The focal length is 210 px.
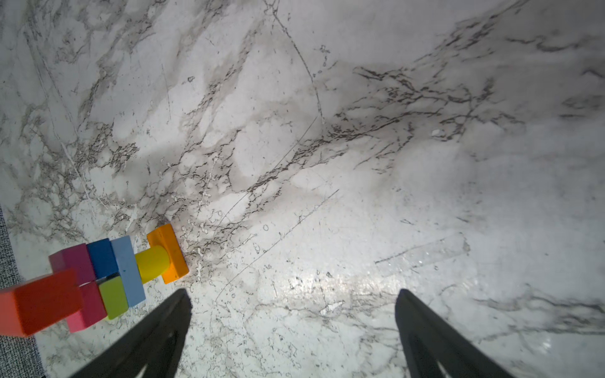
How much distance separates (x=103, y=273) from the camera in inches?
7.16

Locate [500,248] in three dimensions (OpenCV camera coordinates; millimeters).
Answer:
(123, 37, 126)

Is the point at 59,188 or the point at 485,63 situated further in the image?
the point at 59,188

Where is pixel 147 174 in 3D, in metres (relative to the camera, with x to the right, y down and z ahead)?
(-0.175, -0.008, 0.252)

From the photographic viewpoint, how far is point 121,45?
0.245 meters

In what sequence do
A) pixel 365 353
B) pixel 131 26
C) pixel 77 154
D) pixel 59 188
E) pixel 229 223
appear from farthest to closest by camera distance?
1. pixel 59 188
2. pixel 77 154
3. pixel 131 26
4. pixel 229 223
5. pixel 365 353

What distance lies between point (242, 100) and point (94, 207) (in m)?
0.297

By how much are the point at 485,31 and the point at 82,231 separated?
0.519m

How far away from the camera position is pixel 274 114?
17.5 centimetres

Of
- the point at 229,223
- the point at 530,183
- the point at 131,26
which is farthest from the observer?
the point at 131,26

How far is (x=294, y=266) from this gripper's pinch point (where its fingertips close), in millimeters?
92

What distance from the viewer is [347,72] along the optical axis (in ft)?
0.488

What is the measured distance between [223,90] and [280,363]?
0.248 meters

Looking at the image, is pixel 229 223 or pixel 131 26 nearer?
pixel 229 223

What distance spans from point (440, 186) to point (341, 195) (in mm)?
63

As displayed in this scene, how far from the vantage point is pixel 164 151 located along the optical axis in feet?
0.772

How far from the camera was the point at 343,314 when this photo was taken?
171mm

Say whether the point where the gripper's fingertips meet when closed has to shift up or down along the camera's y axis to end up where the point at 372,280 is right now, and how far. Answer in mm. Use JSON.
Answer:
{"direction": "down", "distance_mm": 19}

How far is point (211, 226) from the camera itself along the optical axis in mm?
219

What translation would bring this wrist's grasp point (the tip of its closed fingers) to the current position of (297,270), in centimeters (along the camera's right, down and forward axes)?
(0.4, 2.2, 8.9)

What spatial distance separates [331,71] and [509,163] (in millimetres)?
120

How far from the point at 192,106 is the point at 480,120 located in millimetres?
231

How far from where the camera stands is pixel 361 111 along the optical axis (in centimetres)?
14.8

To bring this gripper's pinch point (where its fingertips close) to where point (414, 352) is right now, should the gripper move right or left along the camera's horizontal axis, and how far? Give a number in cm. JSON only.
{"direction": "right", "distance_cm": 4.7}

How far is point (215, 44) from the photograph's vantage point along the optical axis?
191 mm

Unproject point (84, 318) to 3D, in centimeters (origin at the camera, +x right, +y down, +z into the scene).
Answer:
(-16.3, 10.0, 16.4)

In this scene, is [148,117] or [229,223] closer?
[229,223]
